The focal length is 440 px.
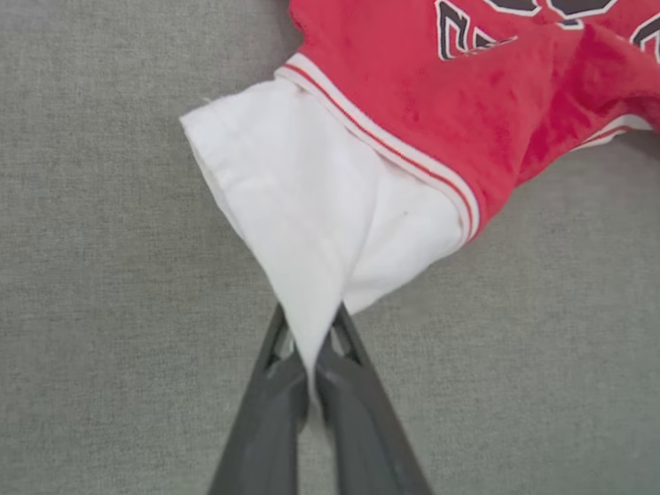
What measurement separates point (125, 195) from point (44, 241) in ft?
0.126

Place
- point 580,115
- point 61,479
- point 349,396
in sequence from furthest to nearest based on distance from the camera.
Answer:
1. point 580,115
2. point 61,479
3. point 349,396

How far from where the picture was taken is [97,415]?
0.181 meters

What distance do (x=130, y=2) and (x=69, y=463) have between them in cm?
21.7

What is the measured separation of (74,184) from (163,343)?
0.265ft

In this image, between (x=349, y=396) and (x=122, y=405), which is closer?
(x=349, y=396)

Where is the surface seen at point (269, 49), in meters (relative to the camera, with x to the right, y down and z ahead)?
(-0.031, -0.103, 0.222)

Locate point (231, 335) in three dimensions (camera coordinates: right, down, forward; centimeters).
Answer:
(-4.4, 4.0, 19.6)

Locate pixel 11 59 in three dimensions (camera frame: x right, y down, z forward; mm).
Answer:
(-149, -88, 193)

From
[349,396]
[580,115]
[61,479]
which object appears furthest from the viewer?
[580,115]

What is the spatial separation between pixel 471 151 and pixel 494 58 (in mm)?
49

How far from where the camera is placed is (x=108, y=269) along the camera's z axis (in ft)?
0.611

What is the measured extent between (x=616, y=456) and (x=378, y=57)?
0.250 meters

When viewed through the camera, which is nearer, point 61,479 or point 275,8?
point 61,479

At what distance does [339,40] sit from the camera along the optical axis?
0.205 m

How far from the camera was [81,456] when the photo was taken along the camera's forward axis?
17.9 centimetres

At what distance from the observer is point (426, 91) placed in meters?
0.194

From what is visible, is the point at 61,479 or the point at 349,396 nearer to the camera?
the point at 349,396

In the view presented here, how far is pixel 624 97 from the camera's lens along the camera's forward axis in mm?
217

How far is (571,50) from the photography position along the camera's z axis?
0.211m

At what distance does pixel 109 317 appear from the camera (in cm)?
18.4

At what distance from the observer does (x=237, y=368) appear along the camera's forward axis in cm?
19.6

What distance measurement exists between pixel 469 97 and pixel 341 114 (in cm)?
6.0
